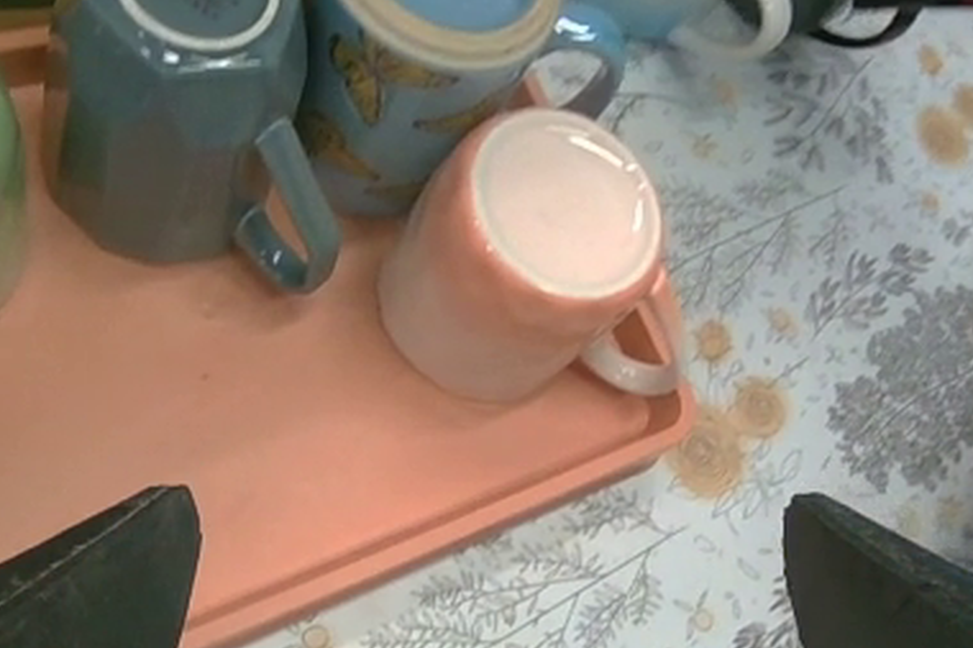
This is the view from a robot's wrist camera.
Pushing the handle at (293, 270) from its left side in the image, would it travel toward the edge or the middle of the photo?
the middle
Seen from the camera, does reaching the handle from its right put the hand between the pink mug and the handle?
yes
